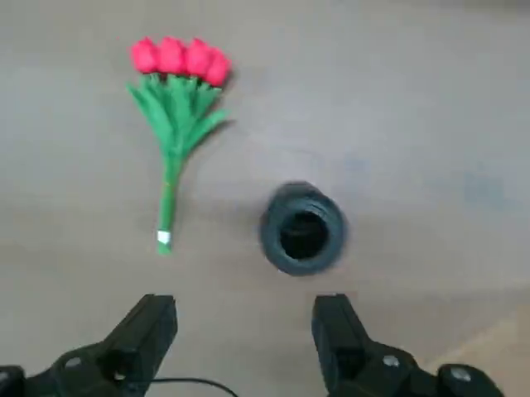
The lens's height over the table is 52 cm.
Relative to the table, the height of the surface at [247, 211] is 0 cm.
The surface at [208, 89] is 3 cm above the table.
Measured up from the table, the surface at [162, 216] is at 2 cm.
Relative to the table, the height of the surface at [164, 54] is 9 cm.
